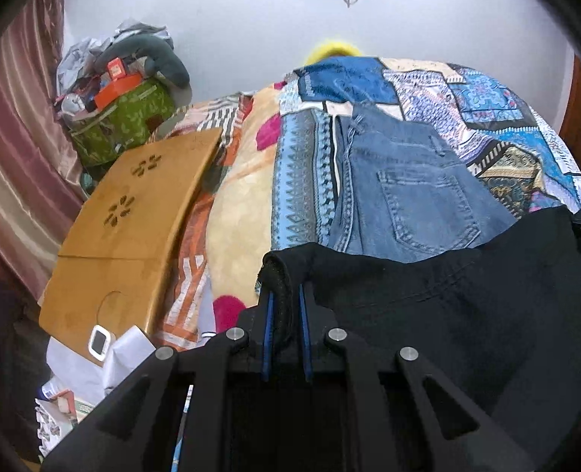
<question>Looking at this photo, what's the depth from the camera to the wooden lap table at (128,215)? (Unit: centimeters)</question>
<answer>33.3 centimetres</answer>
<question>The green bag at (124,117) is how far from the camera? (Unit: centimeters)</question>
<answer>79.9 centimetres</answer>
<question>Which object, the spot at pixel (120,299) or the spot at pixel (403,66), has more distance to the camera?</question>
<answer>The spot at pixel (403,66)</answer>
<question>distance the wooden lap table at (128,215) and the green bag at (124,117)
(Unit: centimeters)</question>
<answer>88.1 centimetres</answer>
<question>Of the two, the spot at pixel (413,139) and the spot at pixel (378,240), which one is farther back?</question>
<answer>The spot at pixel (413,139)</answer>
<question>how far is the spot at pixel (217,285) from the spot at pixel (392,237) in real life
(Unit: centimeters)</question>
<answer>18.5 centimetres</answer>
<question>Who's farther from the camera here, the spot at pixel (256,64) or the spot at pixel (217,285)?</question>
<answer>The spot at pixel (256,64)</answer>
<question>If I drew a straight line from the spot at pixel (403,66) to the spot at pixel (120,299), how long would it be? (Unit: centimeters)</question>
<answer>73.5 centimetres</answer>
